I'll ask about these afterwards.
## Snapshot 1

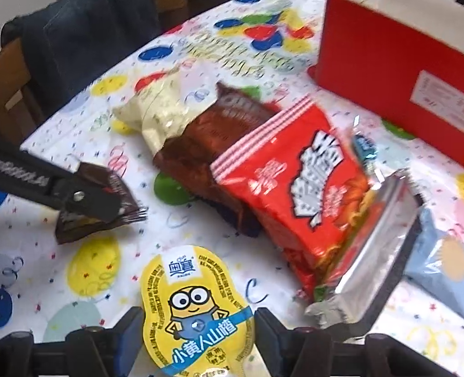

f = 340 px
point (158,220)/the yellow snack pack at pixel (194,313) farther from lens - Point (158,220).
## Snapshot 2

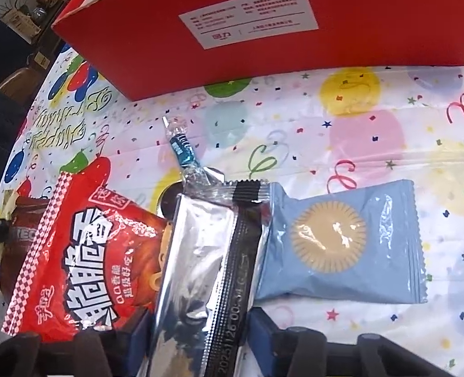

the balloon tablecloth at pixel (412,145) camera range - 17.0 cm.
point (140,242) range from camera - 16.7 cm.
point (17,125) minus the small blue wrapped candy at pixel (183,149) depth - 31.2 cm.
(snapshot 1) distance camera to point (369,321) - 17.2 cm.
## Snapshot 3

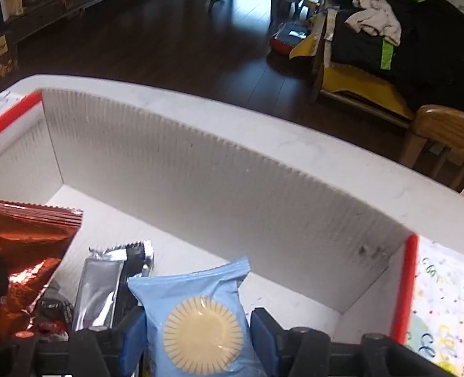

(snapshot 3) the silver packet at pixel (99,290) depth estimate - 19.6 cm.
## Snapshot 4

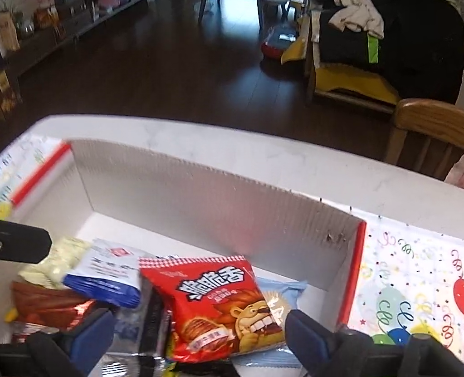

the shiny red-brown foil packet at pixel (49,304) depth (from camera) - 22.9 cm.
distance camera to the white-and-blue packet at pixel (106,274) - 24.7 cm.
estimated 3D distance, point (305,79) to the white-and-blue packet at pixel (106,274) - 220.5 cm.
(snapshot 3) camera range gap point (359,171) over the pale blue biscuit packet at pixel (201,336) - 24.5 cm.
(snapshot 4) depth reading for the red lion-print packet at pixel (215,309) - 23.1 cm.
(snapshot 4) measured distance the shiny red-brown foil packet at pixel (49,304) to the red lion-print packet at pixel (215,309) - 13.3 cm.
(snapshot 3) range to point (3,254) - 12.9 cm.
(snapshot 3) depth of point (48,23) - 213.0 cm.
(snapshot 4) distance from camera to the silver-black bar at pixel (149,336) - 23.5 cm.
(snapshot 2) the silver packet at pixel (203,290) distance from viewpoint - 14.5 cm.
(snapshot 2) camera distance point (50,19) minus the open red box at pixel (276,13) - 199.7 cm.
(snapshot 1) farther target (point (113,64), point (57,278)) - Point (113,64).
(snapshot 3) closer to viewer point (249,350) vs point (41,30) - Point (249,350).
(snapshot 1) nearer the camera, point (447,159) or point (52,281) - Point (52,281).
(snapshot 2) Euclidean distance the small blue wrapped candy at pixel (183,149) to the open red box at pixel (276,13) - 10.7 cm.
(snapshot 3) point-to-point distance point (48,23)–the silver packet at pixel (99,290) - 271.7 cm.
